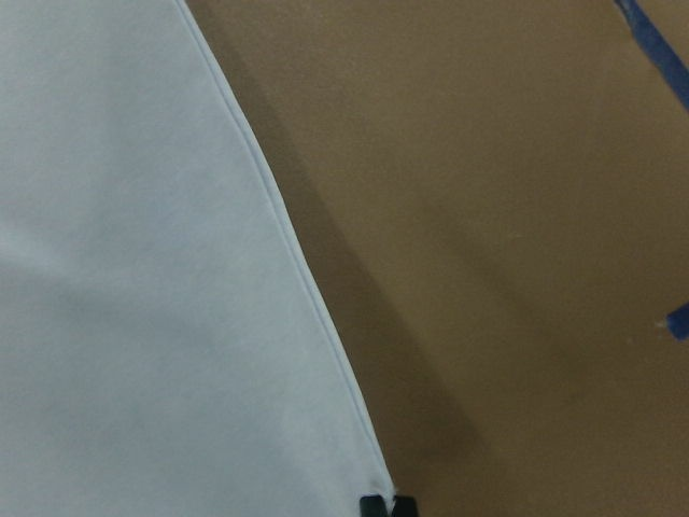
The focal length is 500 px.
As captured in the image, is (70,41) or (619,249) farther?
(70,41)

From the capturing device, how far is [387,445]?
177 mm

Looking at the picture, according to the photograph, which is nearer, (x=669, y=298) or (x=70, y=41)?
(x=669, y=298)

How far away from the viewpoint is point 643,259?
7.25 inches

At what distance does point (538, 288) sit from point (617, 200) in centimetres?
4.6

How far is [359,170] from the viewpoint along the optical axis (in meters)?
0.194

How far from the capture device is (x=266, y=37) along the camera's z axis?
0.675ft

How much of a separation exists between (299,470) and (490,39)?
0.594 feet

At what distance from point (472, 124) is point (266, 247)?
9.4 centimetres

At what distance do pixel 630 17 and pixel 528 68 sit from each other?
0.157 ft

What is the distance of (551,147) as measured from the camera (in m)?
0.193

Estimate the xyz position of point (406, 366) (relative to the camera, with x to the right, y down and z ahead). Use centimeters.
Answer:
(2.2, 4.0, 18.1)

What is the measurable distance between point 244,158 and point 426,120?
0.241 feet

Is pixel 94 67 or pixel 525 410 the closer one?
pixel 525 410

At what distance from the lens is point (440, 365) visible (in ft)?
0.593

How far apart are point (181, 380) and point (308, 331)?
0.050 metres

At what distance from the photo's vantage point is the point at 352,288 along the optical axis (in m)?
0.186

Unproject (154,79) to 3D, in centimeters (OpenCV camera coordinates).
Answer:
(-7.8, -7.3, 20.3)

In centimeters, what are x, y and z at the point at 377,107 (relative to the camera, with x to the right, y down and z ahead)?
(1.3, -6.0, 19.9)

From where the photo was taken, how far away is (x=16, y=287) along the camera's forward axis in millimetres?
190

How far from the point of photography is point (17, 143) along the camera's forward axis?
0.658 ft
